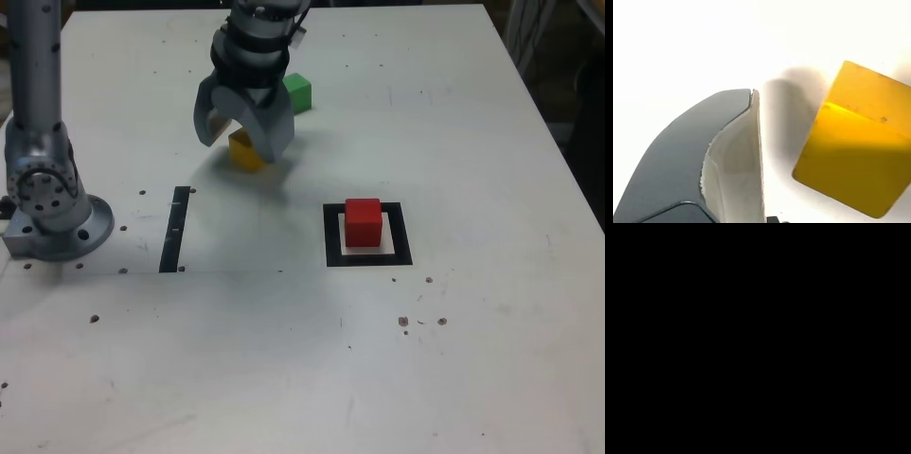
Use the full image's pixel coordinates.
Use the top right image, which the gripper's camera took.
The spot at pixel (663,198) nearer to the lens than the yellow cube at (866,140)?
Yes

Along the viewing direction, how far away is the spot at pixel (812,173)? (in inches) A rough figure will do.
5 inches

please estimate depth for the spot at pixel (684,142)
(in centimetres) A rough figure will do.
9 centimetres

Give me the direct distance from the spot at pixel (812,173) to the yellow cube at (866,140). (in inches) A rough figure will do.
1 inch

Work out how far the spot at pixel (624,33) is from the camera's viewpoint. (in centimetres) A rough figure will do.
19 centimetres

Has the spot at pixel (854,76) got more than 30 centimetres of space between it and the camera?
No

